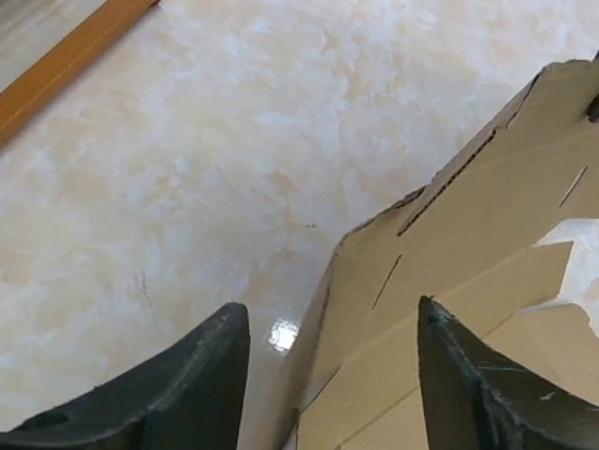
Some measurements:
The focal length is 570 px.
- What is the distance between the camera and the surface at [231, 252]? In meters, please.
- 0.354 m
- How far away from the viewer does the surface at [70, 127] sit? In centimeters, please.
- 37.3 cm
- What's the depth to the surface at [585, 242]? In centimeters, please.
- 41.1 cm
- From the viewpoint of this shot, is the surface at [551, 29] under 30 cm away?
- no
